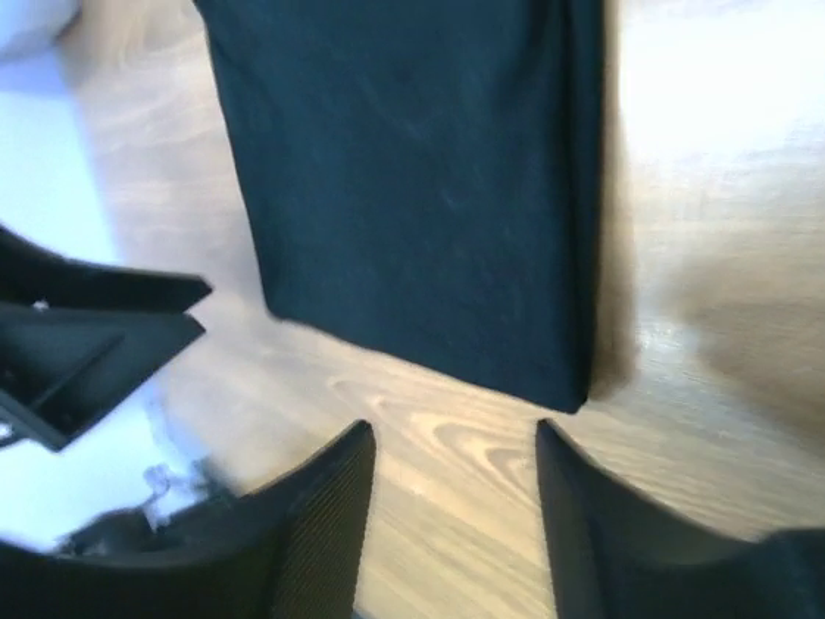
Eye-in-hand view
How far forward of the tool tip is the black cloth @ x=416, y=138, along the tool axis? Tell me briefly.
The black cloth @ x=416, y=138: 10.3 centimetres.
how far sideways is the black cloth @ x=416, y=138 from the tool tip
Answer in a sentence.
That's 1.4 centimetres to the left.
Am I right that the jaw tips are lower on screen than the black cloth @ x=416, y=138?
Yes.
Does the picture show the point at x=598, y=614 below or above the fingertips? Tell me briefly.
The point at x=598, y=614 appears below the fingertips in the picture.
